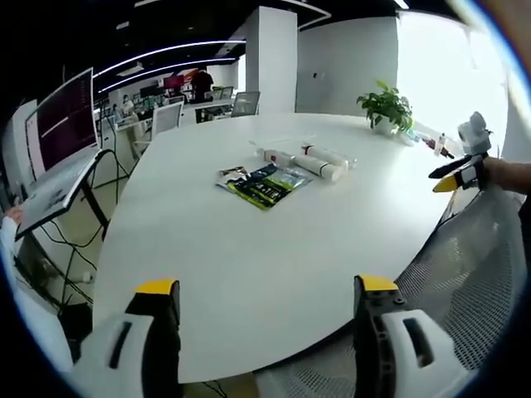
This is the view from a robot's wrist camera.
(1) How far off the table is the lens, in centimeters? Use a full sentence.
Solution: The camera is 20.5 centimeters above the table.
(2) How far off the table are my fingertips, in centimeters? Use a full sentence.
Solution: The tool tip's height over the table is 9.0 centimeters.
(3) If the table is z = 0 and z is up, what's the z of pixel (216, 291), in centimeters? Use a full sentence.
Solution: Relative to the table, the height of pixel (216, 291) is 0.0 centimeters.
